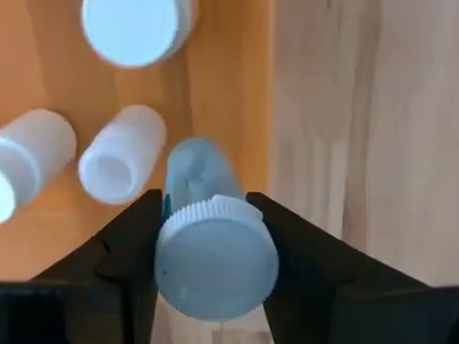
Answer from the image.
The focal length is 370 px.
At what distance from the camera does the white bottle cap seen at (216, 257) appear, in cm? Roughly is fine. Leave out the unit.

8

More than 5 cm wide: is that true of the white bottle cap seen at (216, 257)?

no

